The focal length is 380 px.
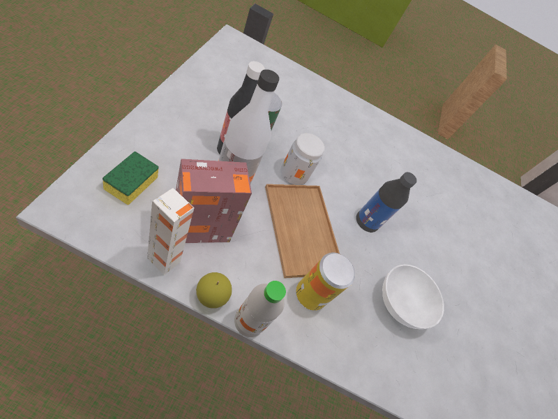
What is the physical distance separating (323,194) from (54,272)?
1.049 metres

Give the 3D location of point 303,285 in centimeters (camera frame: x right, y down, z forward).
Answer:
(4.5, 13.8, 68.9)

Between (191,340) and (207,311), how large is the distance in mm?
799

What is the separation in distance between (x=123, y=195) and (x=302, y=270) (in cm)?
36.7

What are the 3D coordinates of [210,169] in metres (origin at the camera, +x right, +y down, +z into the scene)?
(-0.109, -0.064, 0.603)

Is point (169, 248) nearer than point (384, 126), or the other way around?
point (169, 248)

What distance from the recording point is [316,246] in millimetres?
796

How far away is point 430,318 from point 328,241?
254 mm

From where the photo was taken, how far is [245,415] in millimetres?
1295

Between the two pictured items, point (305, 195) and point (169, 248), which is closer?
point (169, 248)

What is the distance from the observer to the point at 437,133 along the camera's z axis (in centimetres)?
259.9

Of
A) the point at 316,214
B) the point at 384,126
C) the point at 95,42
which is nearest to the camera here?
the point at 316,214

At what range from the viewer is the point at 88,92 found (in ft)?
5.989

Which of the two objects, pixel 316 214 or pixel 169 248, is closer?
pixel 169 248

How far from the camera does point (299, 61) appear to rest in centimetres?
253.5

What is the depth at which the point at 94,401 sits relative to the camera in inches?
46.52

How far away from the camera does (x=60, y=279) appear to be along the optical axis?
4.391 ft

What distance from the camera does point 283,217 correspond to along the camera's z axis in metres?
0.809

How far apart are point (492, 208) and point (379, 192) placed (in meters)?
0.468

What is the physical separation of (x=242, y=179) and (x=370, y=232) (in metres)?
0.383

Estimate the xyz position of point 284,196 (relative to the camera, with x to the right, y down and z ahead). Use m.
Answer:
(0.012, -0.029, 0.840)

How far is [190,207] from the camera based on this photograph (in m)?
0.536

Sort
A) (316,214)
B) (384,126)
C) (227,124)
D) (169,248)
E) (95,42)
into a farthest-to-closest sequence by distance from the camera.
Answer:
(95,42) → (384,126) → (316,214) → (227,124) → (169,248)
